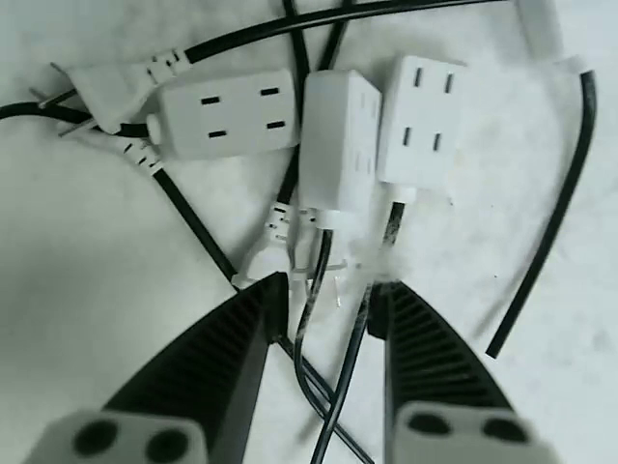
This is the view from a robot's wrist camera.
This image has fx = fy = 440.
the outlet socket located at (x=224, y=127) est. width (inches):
1.1
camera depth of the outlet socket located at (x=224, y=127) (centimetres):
16.1
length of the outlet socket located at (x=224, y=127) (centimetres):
4.9
